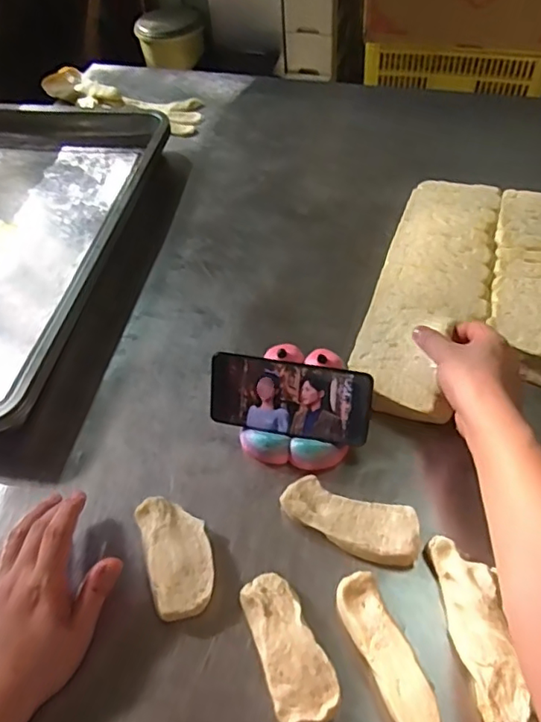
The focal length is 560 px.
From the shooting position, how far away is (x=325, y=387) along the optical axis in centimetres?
53.7

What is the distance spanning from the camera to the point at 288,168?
35.53 inches

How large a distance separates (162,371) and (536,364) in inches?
16.56

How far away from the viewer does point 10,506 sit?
572mm

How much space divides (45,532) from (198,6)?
2.663 meters

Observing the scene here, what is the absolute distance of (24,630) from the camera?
0.432m

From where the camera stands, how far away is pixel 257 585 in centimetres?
47.6

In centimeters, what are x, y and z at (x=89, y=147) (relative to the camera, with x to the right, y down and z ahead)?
(-31.8, -37.7, 98.0)

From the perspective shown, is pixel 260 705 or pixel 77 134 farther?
pixel 77 134

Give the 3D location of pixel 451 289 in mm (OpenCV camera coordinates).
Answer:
(211, -84, 643)

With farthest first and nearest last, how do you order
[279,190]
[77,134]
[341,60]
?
[341,60]
[77,134]
[279,190]

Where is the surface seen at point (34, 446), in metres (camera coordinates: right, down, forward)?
(-0.270, 0.098, 0.645)

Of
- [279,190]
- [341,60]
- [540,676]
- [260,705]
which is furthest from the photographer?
[341,60]

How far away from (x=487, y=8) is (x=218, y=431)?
1725 mm

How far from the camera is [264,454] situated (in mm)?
560

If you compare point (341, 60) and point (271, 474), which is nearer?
point (271, 474)

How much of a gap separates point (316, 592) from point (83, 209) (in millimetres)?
657

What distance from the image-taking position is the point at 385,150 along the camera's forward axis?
3.003 feet

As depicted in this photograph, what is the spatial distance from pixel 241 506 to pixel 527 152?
0.754 m

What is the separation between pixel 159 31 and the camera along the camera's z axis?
230.6 centimetres

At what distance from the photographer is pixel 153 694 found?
452mm

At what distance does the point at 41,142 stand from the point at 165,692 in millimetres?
947
